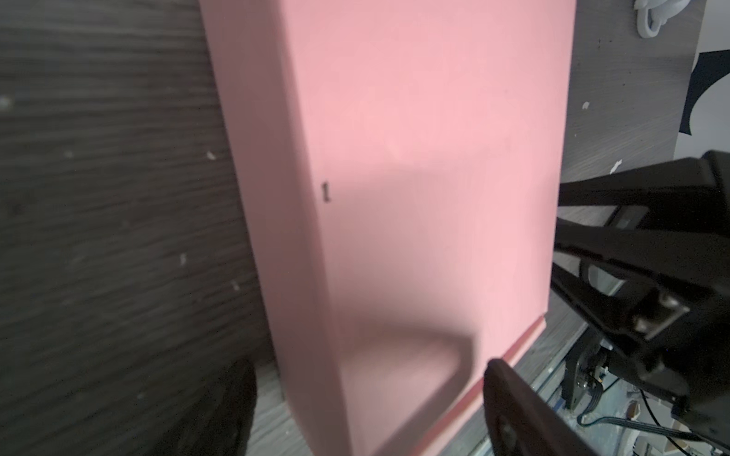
Depth comparison between the surface at (x=661, y=320) and the surface at (x=13, y=427): which is farther? Format: JSON
=> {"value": "surface at (x=661, y=320)"}
In this picture, how far from the camera is the surface at (x=395, y=308) in cm? Format: JSON
=> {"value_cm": 7.6}
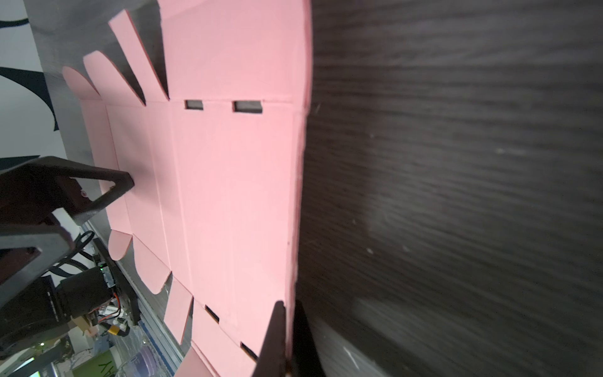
Depth comparison between the surface at (x=247, y=133) and the surface at (x=116, y=273): which is farther? Format: JSON
=> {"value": "surface at (x=116, y=273)"}
In this picture, how far from the camera is the surface at (x=250, y=74) in cm? Format: JSON
=> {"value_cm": 7.8}
